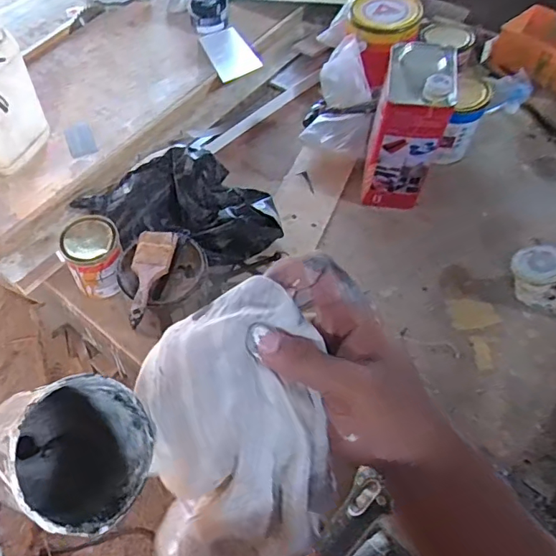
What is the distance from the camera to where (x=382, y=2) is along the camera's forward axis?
1.151 meters

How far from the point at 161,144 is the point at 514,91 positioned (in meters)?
0.747

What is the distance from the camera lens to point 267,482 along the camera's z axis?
0.319 metres

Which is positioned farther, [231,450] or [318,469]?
[318,469]

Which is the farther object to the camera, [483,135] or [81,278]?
[483,135]

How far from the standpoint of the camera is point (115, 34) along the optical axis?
1.394 meters

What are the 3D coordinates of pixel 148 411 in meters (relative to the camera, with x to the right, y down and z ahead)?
(-0.079, 0.080, 0.284)

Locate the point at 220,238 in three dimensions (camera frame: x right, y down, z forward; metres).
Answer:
(-0.117, -0.071, 0.935)

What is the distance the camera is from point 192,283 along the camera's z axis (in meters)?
0.802

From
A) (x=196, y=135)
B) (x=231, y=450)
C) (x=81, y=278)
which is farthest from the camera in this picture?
(x=196, y=135)

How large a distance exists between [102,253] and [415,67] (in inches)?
23.96

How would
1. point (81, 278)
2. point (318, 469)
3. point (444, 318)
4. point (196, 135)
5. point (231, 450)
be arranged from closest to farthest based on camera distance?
point (231, 450) → point (318, 469) → point (81, 278) → point (444, 318) → point (196, 135)

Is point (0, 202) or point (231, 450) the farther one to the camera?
point (0, 202)

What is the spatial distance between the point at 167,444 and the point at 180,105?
40.97 inches

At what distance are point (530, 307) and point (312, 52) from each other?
774mm

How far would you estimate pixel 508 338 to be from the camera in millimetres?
920

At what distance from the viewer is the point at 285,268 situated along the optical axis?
0.309m

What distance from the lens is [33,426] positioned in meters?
0.315

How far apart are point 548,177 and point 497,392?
48.2 cm

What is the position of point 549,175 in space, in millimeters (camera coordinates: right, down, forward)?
(498, -190, 1121)

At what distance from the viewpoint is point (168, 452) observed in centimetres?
29.5

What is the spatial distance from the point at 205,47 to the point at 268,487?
4.122 feet

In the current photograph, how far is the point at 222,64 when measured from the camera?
4.026 feet
